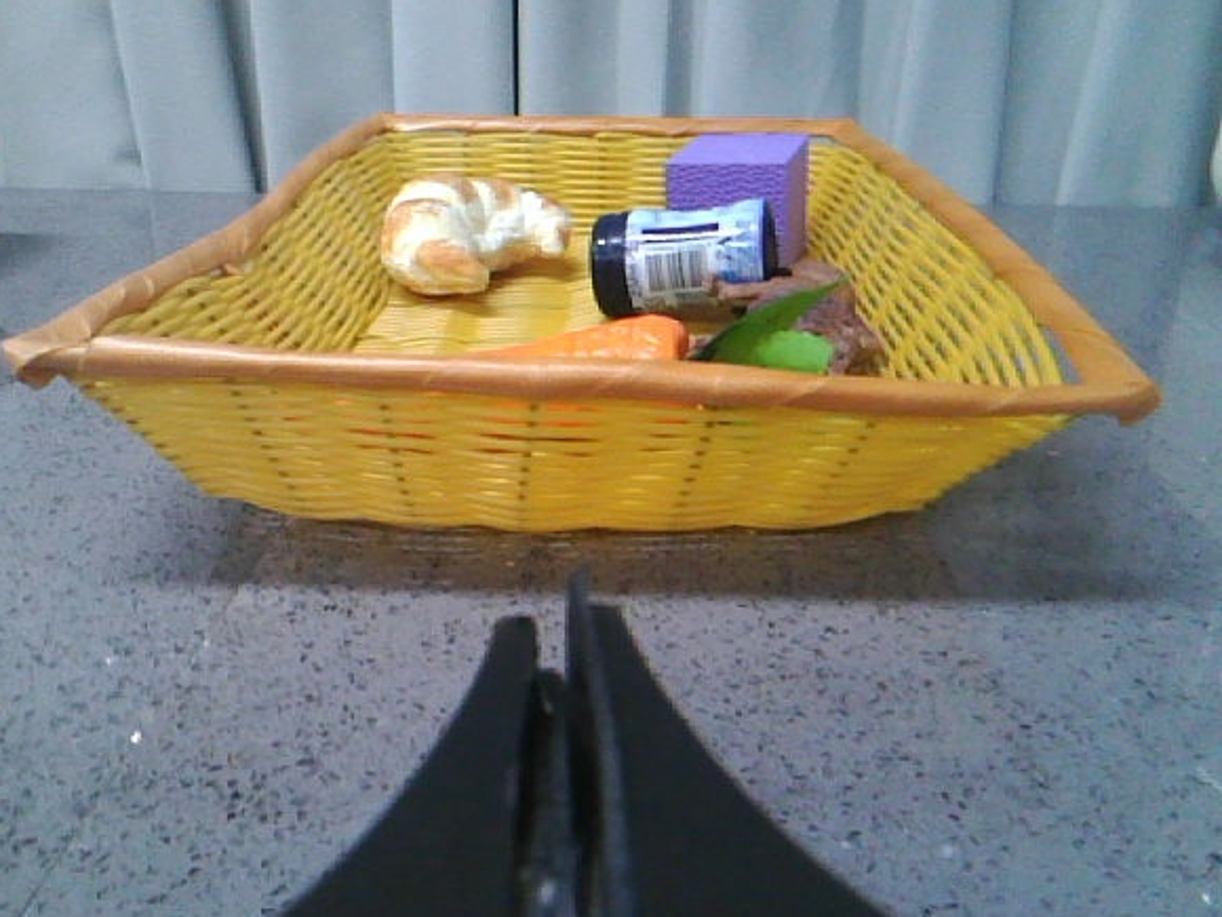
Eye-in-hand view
Question: How wide is the small labelled can where the fingers would close on it?
Answer: I'd say 1.7 in.

Question: Tell me the distance from the viewpoint to the orange carrot.
Answer: I'd say 13.1 in.

Question: What's the grasp width for the croissant at 456,230?
Answer: I'd say 3.7 in.

Question: Can u tell how long the small labelled can is
Answer: My estimate is 3.1 in.

Question: I'm trying to figure out if the purple block or the yellow basket is closer to the camera. Which?
Answer: The yellow basket, by the look of it.

